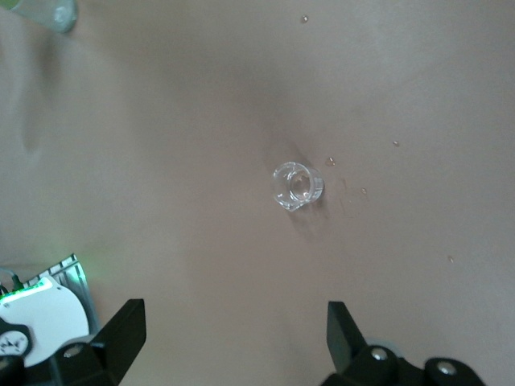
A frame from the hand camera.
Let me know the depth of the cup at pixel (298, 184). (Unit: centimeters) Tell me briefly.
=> Measured from the camera, the cup at pixel (298, 184) is 38.7 cm away.
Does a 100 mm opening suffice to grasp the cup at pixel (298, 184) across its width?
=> yes
